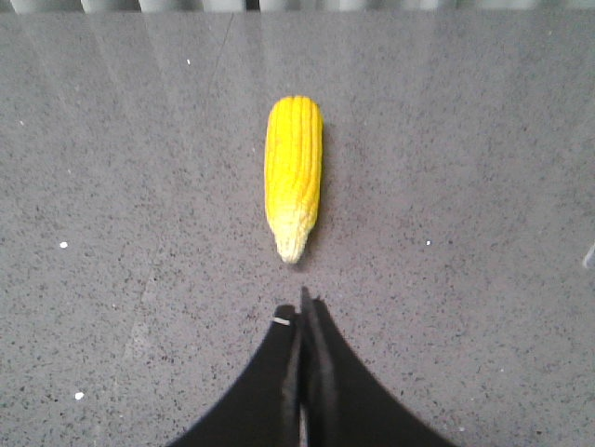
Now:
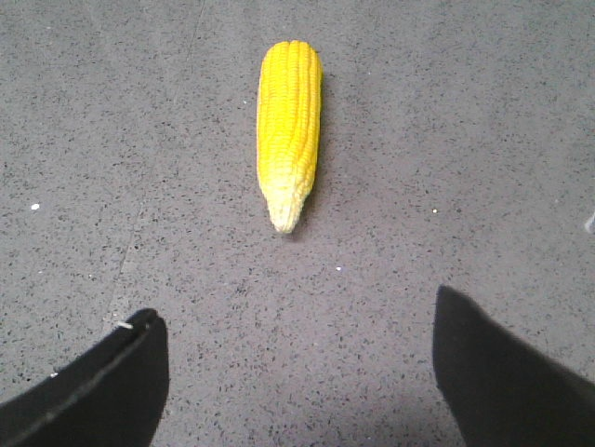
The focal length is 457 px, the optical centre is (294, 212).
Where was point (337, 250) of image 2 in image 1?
[339, 279]
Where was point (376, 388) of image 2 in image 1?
hidden
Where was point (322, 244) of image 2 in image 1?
[325, 274]
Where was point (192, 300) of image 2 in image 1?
[206, 326]
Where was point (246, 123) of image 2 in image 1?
[255, 168]
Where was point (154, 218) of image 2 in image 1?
[172, 253]
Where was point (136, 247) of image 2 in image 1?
[155, 279]
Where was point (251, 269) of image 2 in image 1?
[260, 297]
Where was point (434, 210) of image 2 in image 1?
[427, 242]
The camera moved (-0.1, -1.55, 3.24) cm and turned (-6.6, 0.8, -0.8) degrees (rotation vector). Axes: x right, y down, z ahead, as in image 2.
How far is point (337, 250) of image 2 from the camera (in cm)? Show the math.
Same point in image 1: (339, 279)
Lens distortion: small
Without the rotation = (339, 279) rotated by (6.6, -0.8, 0.8) degrees = (332, 226)
Disparity in y = 226 - 250 = -24 px
Pixels from centre = 226 - 212 = 14 px
Depth = (focal length * move down - pixels from centre * move ahead) / disparity = (457 * (-1.55) - 14 * 3.24) / (-24) = (-708.35 - 45.36) / (-24) = -753.71 / (-24) = 31.4 cm
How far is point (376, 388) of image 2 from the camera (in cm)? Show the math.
Same point in image 1: hidden, so can't triangulate
Depth by eye ~ 26.7 cm
